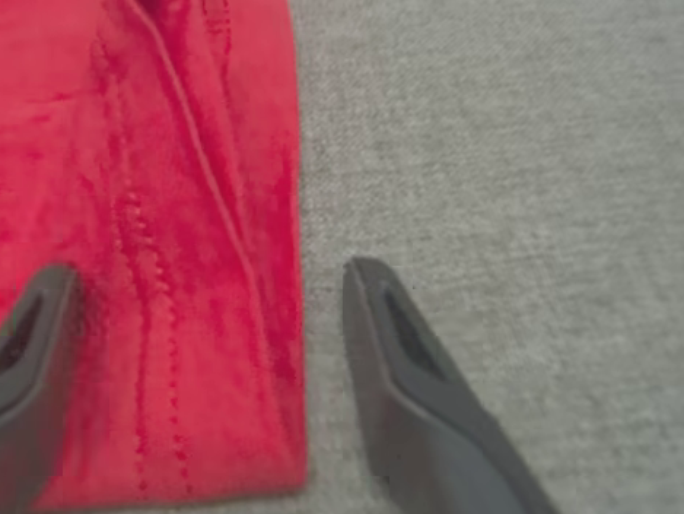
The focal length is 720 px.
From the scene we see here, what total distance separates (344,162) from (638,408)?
0.052m

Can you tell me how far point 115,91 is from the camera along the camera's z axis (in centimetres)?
11.4

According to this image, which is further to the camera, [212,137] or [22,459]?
[212,137]

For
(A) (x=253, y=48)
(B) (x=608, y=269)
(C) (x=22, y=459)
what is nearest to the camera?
(C) (x=22, y=459)

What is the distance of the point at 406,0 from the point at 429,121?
0.105 feet

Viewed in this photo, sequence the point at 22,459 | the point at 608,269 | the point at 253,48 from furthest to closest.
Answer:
the point at 253,48 > the point at 608,269 > the point at 22,459

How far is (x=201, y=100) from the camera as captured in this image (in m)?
0.113

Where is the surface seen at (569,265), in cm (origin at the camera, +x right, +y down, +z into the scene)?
(3.0, 0.1, 10.5)

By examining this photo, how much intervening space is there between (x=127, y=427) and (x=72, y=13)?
90 millimetres

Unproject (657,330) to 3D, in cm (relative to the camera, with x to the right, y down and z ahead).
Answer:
(3.8, 0.9, 10.0)

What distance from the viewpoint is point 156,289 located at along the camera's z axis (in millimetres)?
100

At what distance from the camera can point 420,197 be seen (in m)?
0.112

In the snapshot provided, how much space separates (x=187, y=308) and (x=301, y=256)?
0.019 meters

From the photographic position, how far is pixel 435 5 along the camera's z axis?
0.137 meters

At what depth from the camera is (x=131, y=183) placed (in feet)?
0.348

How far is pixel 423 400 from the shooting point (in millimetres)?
81

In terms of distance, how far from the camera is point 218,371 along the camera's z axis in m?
0.093

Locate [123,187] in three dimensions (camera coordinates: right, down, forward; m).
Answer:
(-0.033, -0.011, 0.106)

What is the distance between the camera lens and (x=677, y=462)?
3.58 inches

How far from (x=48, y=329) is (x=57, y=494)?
2.1 cm

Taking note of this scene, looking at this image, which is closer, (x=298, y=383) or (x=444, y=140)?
(x=298, y=383)

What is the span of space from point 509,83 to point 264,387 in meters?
0.067
